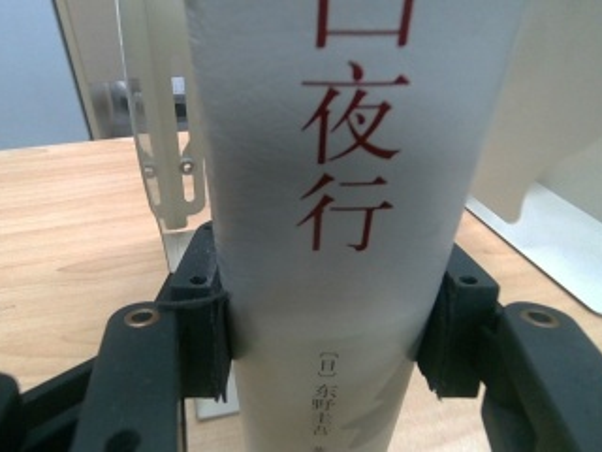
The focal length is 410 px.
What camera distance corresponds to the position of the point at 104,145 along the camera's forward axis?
1.220 ft

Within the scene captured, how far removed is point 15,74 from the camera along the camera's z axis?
3.777 feet

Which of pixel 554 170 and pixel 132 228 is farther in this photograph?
pixel 554 170

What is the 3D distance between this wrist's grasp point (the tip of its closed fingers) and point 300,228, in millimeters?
53

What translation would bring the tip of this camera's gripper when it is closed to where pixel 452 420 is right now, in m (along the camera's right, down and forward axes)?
(0.067, 0.081, 0.075)

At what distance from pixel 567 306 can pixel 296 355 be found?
9.27 inches

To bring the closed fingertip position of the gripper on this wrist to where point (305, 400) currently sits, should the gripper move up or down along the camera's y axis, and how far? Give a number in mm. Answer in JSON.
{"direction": "down", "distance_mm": 28}

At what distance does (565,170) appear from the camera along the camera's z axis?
333mm

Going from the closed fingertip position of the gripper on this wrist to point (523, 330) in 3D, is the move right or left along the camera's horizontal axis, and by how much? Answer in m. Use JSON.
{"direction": "right", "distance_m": 0.035}

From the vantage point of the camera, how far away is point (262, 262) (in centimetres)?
6.6

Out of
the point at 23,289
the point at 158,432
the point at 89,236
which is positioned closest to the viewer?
the point at 158,432

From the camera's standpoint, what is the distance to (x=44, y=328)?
208 mm

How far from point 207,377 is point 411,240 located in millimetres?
46

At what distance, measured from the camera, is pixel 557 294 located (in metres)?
0.257

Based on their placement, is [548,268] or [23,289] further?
[548,268]

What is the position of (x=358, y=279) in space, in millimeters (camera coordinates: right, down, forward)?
(9, 9, 67)

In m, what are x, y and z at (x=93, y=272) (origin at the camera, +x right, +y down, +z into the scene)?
(-0.129, 0.029, 0.243)

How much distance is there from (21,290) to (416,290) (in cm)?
24.2

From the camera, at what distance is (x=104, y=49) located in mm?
1232

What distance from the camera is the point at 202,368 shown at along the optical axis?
0.076 m

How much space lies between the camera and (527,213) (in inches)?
12.64

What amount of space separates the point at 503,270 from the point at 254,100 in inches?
10.35

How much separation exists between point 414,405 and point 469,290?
0.137m

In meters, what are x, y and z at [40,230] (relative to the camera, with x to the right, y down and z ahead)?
(-0.181, 0.003, 0.270)

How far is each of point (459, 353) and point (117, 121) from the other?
6.159 ft

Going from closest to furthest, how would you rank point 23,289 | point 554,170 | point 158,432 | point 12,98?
1. point 158,432
2. point 23,289
3. point 554,170
4. point 12,98
